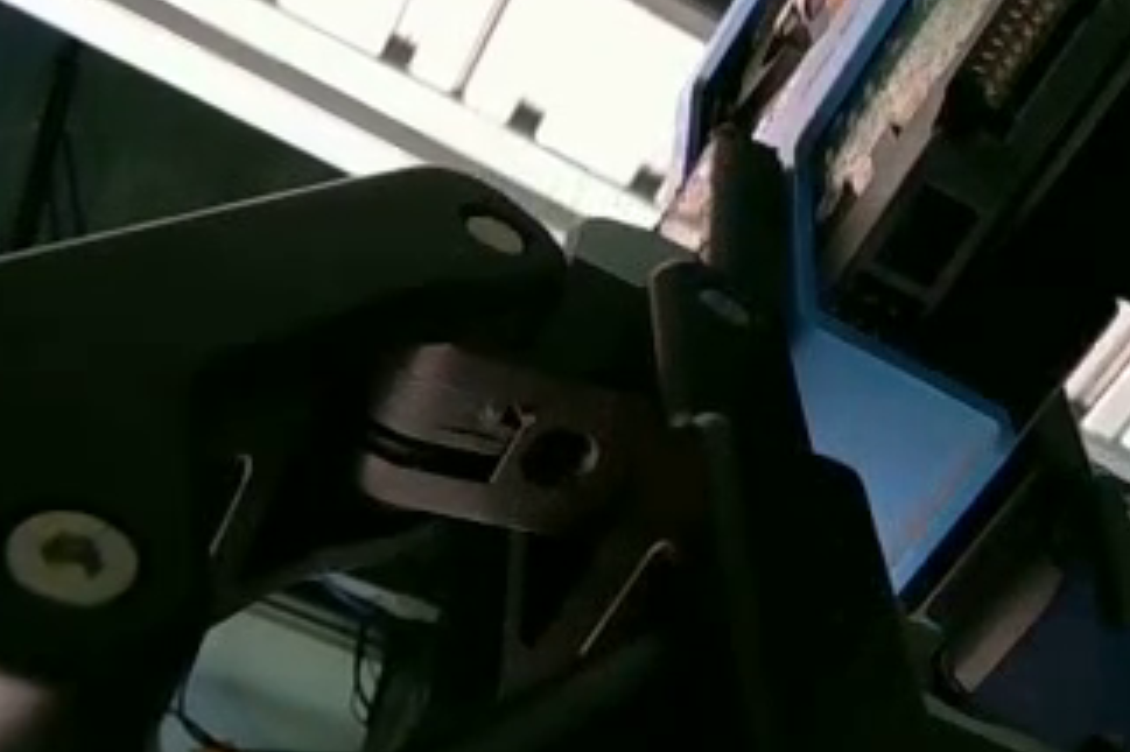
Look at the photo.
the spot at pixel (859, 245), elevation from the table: 262mm
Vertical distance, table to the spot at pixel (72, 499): 325mm
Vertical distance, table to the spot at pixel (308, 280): 298mm
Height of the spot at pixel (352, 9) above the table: 0mm
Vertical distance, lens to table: 386mm
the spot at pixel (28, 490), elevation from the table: 326mm
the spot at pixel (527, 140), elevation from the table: 0mm
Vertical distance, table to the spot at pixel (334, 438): 298mm
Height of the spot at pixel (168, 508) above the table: 324mm
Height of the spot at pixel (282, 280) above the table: 299mm
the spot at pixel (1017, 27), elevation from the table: 260mm
